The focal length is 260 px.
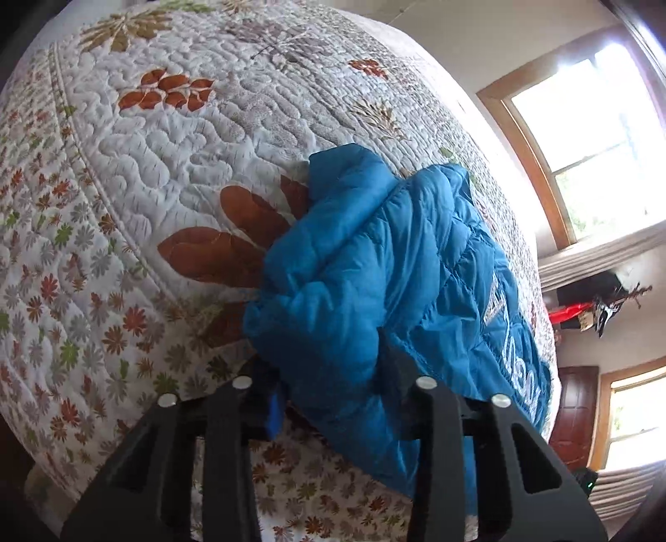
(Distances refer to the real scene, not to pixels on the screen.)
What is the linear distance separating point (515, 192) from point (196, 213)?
928mm

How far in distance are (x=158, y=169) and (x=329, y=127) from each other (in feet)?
0.510

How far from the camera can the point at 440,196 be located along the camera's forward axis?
0.159 meters

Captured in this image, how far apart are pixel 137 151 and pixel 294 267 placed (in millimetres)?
131

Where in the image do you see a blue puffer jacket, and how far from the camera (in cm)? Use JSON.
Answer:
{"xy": [375, 267], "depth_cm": 11.0}

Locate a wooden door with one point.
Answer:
(577,413)

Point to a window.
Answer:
(591, 125)

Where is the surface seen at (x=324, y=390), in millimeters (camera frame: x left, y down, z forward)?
(4, 45, 93)

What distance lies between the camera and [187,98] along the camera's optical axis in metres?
0.137

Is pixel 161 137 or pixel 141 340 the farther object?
pixel 161 137

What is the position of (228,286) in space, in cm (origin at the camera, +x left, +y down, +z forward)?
(5.6, 0.6, 12.7)

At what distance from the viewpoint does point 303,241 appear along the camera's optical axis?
4.13 inches

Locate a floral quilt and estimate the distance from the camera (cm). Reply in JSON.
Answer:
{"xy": [167, 146], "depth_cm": 12.3}

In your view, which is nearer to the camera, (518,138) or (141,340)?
(141,340)

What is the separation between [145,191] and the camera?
4.35 inches

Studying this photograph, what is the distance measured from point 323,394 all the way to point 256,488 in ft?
0.256

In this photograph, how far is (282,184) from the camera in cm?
16.3

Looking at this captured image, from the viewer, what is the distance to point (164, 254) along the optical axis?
11.1cm

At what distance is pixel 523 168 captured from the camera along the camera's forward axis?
140.8 centimetres

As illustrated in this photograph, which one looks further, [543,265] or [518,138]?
[543,265]

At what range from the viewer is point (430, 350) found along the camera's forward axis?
5.36 inches
